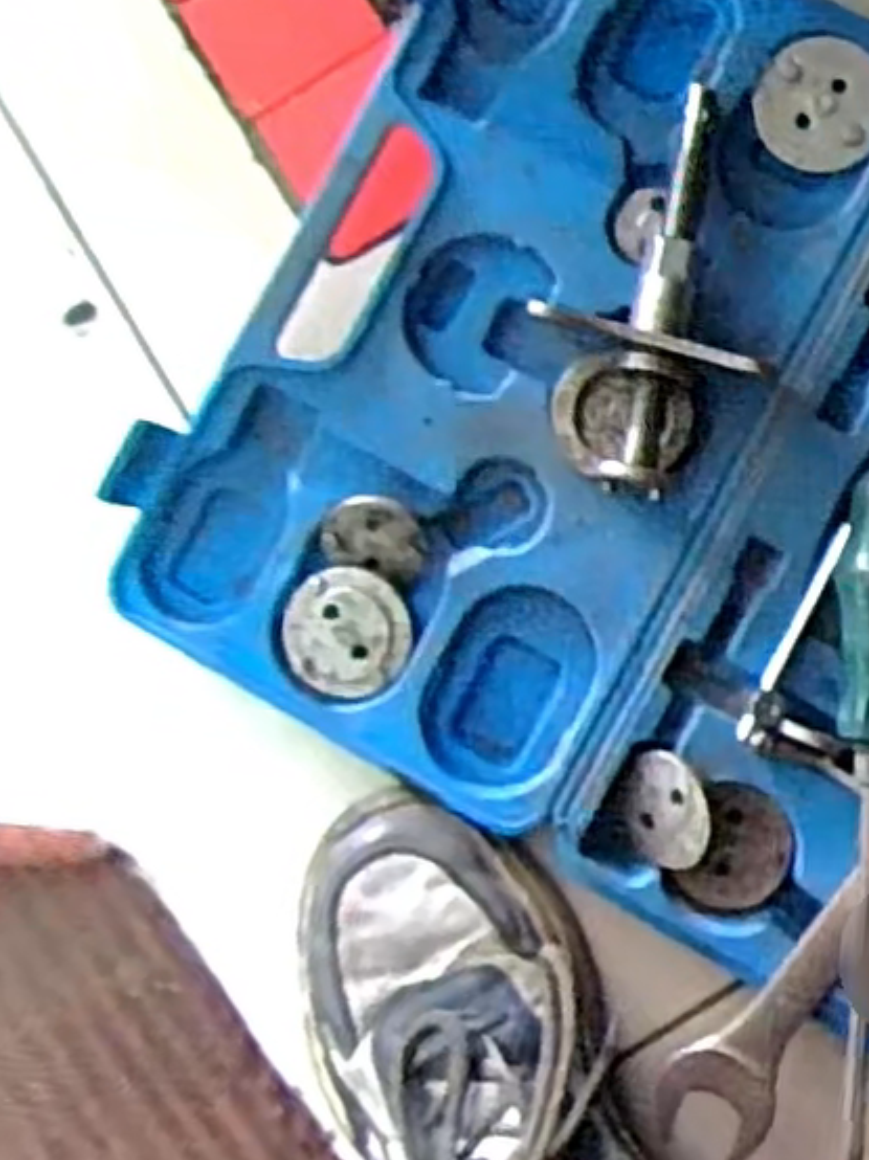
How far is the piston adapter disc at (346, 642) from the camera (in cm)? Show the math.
Opposite edges: (346, 566), (346, 702)
Physical size ≈ 5.3 cm
Size in pixels = 702 − 566 = 136 px
Focal length ≈ 1360 px
Depth = focal length × physical size ÷ size in pixels = 1360 × 5.3 ÷ 136 = 53.0 cm
